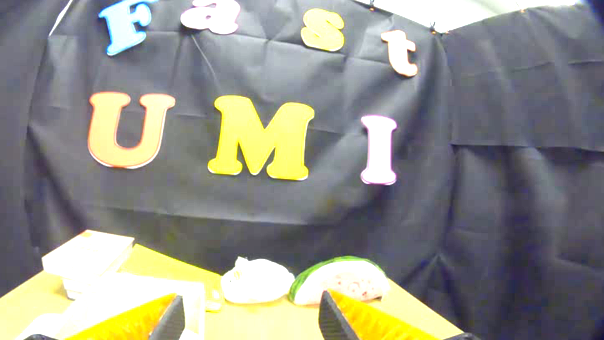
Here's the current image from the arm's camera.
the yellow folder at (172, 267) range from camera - 560mm
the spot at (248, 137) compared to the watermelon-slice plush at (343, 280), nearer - The watermelon-slice plush at (343, 280)
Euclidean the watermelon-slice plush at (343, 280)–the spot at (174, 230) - 570mm
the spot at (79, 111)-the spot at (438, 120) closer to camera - The spot at (79, 111)
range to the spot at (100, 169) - 724mm
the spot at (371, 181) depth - 995mm
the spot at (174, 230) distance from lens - 802mm
